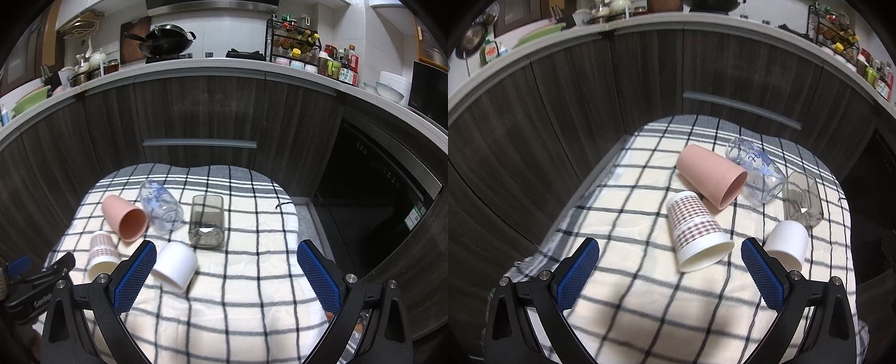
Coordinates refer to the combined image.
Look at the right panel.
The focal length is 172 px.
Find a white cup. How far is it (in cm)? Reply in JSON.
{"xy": [788, 242], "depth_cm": 16.9}
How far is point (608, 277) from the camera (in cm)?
20.5
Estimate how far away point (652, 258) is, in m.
0.224
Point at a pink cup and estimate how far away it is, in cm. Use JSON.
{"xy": [713, 175], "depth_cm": 23.9}
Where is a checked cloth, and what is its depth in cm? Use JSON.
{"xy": [644, 294], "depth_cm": 19.2}
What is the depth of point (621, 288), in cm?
19.5
